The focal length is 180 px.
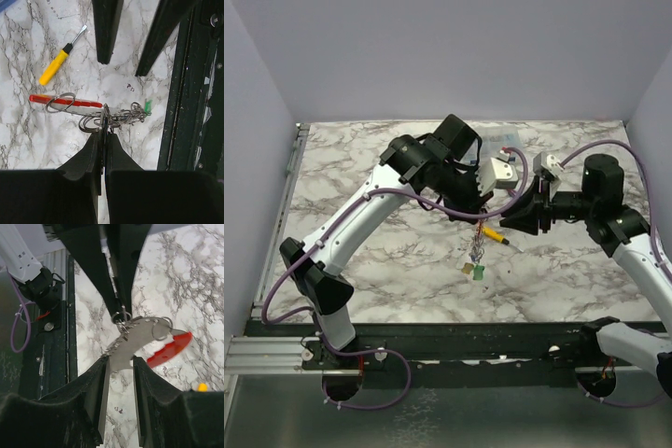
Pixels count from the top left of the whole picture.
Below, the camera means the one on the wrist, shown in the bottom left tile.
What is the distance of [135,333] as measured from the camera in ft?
0.558

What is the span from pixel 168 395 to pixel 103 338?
16.95 inches

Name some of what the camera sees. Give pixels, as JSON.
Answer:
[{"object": "keyring", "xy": [138, 341]}]

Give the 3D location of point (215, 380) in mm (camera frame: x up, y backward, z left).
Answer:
(-97, -372, -221)

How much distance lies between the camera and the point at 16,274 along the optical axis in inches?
17.88

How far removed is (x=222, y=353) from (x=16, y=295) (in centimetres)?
67.4

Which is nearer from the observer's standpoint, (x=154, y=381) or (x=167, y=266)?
(x=154, y=381)

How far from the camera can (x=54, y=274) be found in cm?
67.4

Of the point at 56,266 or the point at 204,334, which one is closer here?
the point at 204,334

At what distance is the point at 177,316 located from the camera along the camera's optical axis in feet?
1.554

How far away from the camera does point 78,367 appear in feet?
1.543

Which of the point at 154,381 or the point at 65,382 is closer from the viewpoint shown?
the point at 154,381

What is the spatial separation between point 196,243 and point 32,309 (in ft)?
1.947

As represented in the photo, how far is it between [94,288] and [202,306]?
0.335m

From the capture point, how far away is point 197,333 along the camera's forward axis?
436 millimetres

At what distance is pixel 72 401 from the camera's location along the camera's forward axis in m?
0.064

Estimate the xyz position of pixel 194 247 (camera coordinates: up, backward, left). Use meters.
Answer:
(0.298, -0.591, -0.278)

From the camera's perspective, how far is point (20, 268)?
44.5 cm
